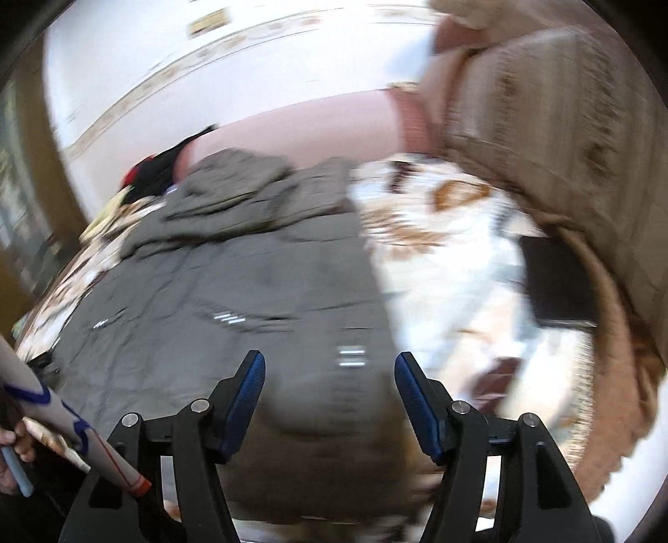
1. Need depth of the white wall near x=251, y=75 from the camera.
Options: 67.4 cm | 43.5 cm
67.4 cm
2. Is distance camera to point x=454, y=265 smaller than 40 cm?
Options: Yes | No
Yes
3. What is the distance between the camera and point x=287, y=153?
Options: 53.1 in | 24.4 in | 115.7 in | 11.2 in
24.4 in
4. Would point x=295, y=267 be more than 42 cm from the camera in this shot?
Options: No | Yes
No
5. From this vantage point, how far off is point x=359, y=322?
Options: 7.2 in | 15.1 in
7.2 in
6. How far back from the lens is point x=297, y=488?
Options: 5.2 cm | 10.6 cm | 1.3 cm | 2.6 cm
10.6 cm
